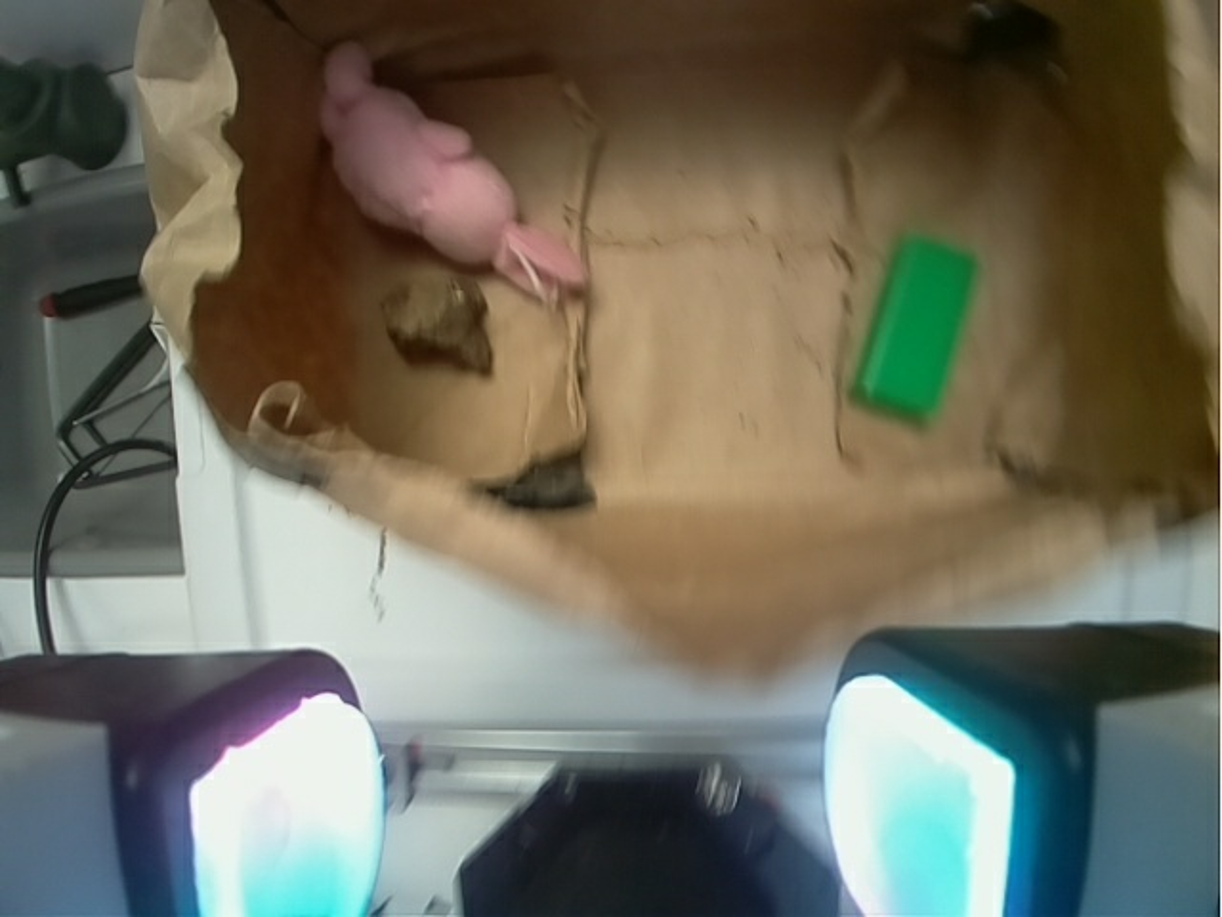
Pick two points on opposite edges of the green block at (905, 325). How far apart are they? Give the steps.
Real size: about 3.6 cm
Edge pixels: (872, 315), (959, 343)
Size in pixels = sqrt((959 - 872)^2 + (343 - 315)^2) = 91 px
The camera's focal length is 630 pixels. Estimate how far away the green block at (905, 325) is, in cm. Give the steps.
Depth = focal length * real size / size in pixels = 630 * 3.6 / 91 = 24.9 cm
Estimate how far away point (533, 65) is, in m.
0.248
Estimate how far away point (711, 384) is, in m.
0.255
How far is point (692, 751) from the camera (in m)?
0.260
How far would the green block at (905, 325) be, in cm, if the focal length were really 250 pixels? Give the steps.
Depth = focal length * real size / size in pixels = 250 * 3.6 / 91 = 9.9 cm
